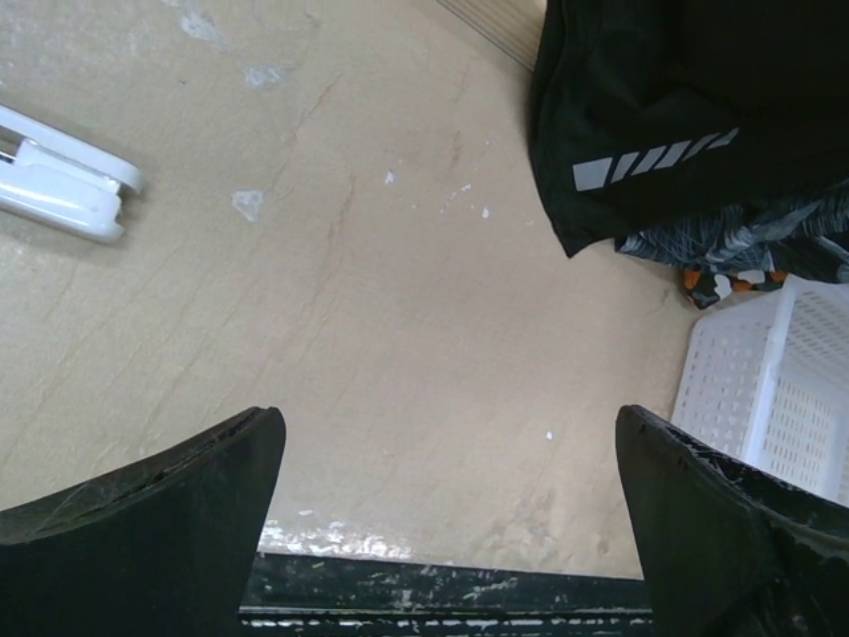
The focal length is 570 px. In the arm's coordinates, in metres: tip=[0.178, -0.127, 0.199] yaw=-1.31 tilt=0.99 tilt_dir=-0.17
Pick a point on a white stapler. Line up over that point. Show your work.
White stapler: pixel (52, 179)
Where the gripper would land: (271, 377)
Gap right in the image ≈ -0.097 m
Gap up in the image ≈ 0.087 m
Image right, in the arm's axes = (cos(yaw), sin(yaw)) = (cos(-1.31), sin(-1.31)) = (0.258, -0.966)
Image up, in the arm's axes = (-sin(yaw), cos(yaw)) = (0.966, 0.258)
Move = gap right · image right + gap up · image up = -0.097 · (0.258, -0.966) + 0.087 · (0.966, 0.258) = (0.059, 0.116) m
Goal = tip + move = (0.178, -0.127) + (0.059, 0.116) = (0.237, -0.011) m
Length of the move = √(0.059² + 0.116²) = 0.130 m
Lined up before moving (within 0.02 m)? 0.130 ≥ 0.02, so no
